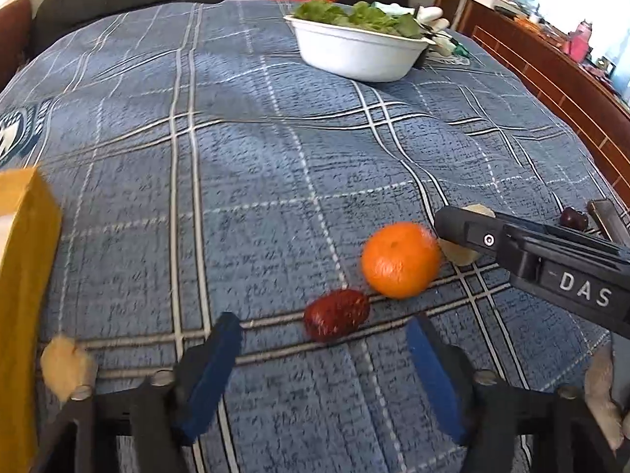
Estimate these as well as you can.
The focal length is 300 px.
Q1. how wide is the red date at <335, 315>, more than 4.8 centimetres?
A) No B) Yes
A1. A

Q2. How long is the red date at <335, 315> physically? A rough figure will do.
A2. 3 centimetres.

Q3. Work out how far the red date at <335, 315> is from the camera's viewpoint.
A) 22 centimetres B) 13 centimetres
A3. B

